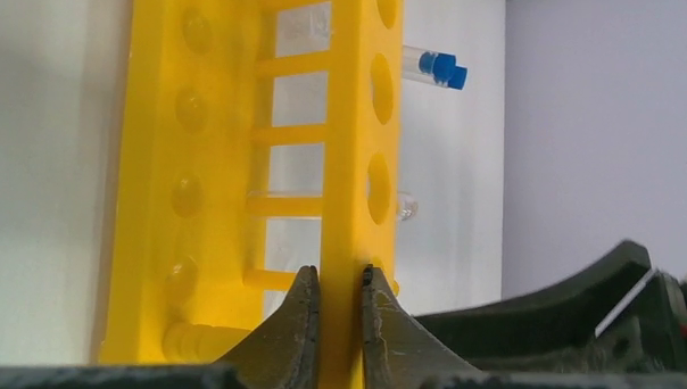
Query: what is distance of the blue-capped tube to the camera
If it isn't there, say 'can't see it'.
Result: ~25.6 cm
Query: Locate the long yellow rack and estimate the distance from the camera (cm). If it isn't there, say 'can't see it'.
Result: (364, 116), 13.9 cm
